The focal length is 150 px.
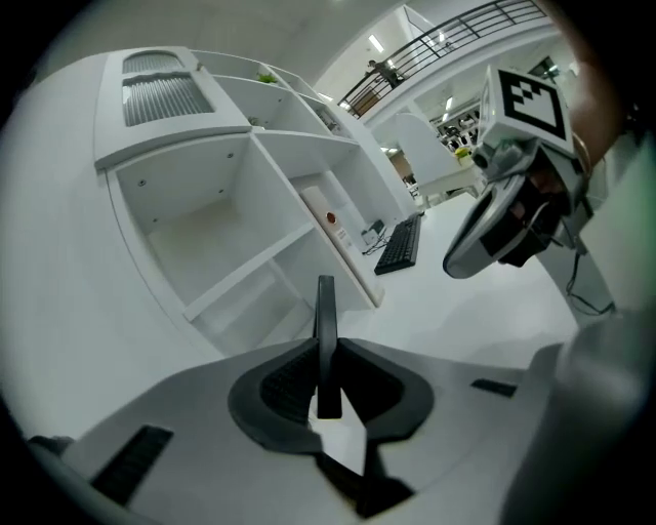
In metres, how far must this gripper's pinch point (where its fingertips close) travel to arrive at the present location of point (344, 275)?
0.23

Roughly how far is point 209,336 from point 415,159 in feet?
7.59

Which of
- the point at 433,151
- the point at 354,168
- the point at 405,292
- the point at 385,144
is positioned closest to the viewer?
the point at 405,292

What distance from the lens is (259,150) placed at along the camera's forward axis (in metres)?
0.26

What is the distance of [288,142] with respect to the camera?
1.257 feet

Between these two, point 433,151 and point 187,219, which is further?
point 433,151

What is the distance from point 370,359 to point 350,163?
100.1 cm

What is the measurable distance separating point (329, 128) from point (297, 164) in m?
0.40

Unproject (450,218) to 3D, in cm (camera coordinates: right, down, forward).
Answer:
(48.8, -17.4, 50.8)

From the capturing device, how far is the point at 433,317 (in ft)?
0.80

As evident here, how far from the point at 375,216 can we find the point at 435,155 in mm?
1345

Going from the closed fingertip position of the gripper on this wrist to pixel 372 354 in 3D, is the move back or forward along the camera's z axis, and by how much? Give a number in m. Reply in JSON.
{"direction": "back", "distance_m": 0.030}

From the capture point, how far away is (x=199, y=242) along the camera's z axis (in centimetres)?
37.3

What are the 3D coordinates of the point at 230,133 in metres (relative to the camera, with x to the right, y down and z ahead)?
(-0.194, -0.257, 0.224)

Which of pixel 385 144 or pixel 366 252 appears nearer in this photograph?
pixel 366 252

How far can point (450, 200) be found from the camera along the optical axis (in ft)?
2.18

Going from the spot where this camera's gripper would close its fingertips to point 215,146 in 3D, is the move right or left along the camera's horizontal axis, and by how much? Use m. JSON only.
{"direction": "left", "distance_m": 0.223}

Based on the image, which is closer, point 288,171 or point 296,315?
point 296,315

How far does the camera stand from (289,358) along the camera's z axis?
0.08 metres

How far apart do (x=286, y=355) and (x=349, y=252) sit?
27.8 cm

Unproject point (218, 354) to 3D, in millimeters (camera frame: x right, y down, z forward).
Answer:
(-132, 112, 149)

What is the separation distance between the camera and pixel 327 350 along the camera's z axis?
10.7 cm

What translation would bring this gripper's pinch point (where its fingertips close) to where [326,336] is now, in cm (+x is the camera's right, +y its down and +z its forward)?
(-0.9, 0.5, 0.4)

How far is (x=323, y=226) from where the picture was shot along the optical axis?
0.32m

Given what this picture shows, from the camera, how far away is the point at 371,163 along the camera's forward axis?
2.526 feet

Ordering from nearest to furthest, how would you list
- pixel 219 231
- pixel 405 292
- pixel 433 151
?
pixel 405 292 < pixel 219 231 < pixel 433 151

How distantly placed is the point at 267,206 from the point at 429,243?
0.51 m
